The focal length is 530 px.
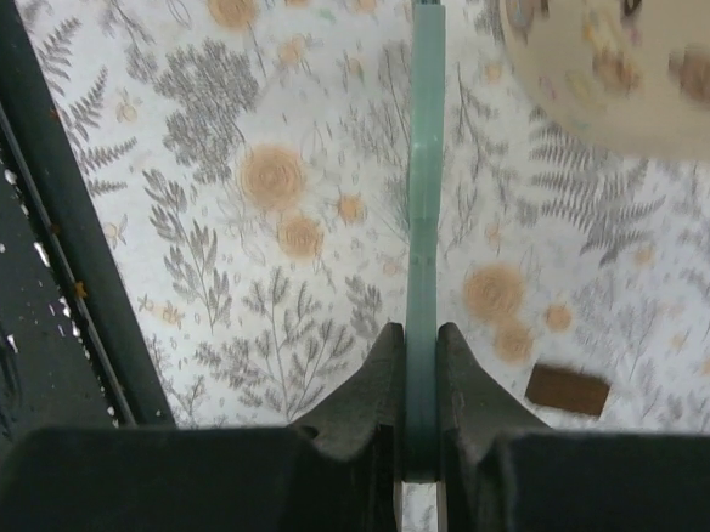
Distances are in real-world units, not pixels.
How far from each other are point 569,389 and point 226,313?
0.251 m

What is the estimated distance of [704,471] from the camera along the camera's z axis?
3.0 centimetres

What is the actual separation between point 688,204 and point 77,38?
42.5 cm

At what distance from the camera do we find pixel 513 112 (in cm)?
35.1

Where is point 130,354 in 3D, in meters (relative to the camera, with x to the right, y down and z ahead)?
(-0.145, 0.058, 0.366)

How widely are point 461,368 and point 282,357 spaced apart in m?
0.278

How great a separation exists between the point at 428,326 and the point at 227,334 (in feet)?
0.834

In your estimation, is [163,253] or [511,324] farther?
[511,324]

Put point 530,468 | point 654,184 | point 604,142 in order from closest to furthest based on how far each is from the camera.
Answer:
point 530,468 < point 604,142 < point 654,184

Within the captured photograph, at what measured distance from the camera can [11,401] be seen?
36.0cm

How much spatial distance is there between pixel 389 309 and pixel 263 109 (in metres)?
0.155

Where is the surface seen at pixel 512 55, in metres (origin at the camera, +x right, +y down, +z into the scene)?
(0.100, -0.135, 0.324)

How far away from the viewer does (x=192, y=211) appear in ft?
1.148

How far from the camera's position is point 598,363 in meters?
0.386

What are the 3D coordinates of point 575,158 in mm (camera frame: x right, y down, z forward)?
(158, -77, 359)

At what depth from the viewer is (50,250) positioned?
0.351 m

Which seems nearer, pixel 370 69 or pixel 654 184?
pixel 370 69

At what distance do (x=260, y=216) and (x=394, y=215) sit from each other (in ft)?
0.287

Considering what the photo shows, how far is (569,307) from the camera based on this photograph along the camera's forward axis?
1.238 feet

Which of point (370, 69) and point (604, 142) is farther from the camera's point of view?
point (370, 69)

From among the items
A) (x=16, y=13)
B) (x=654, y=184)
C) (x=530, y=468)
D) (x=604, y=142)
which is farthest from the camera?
(x=654, y=184)

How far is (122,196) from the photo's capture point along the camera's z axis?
34.6 centimetres

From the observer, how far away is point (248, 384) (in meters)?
0.371
